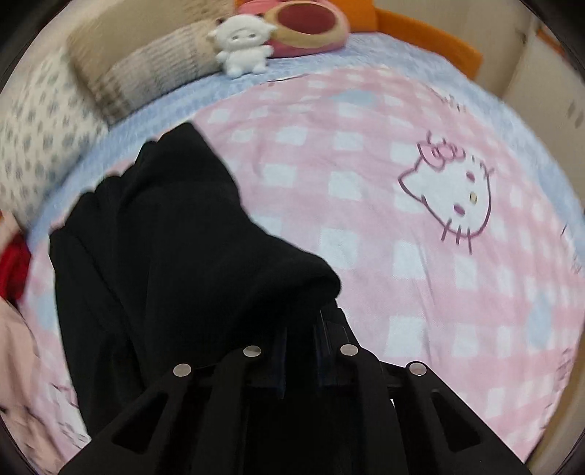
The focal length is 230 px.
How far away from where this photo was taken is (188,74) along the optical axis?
36.8 centimetres

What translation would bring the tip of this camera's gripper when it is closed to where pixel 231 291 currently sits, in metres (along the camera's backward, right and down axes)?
(0.026, -0.031, -0.015)

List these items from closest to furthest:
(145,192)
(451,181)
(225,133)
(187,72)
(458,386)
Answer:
1. (458,386)
2. (145,192)
3. (451,181)
4. (225,133)
5. (187,72)

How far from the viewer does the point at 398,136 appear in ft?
0.828

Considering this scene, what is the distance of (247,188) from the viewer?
0.230 m

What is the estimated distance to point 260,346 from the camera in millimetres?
79

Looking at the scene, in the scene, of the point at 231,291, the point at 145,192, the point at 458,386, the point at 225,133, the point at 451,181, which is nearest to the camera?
the point at 231,291

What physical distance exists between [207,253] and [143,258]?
0.290 ft

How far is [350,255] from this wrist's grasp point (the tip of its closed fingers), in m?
0.087

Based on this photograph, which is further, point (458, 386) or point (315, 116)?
point (315, 116)

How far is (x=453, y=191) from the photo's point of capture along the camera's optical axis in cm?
22.2

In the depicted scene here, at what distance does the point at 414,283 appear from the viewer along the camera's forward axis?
18.2 cm

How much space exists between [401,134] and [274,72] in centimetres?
33.3

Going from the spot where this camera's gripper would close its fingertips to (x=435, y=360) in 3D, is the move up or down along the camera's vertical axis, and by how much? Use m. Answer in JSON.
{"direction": "down", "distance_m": 0.061}

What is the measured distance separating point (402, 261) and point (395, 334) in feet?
0.223

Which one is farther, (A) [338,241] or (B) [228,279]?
(A) [338,241]

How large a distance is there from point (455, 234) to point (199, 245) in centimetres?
24.4

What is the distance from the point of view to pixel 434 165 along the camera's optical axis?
0.235 m

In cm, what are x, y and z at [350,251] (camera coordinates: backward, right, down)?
(-19.7, 4.9, 0.1)

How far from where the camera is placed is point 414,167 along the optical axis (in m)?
0.234

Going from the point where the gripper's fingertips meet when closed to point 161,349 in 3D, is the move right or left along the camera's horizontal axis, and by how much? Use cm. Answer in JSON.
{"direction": "left", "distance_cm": 8.5}

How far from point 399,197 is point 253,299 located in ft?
0.642

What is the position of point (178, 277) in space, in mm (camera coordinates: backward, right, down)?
(-125, -72, 16)

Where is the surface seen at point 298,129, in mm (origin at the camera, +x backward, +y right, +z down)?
(-262, 4, -159)

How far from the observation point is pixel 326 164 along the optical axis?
238 mm

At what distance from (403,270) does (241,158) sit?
0.716 ft
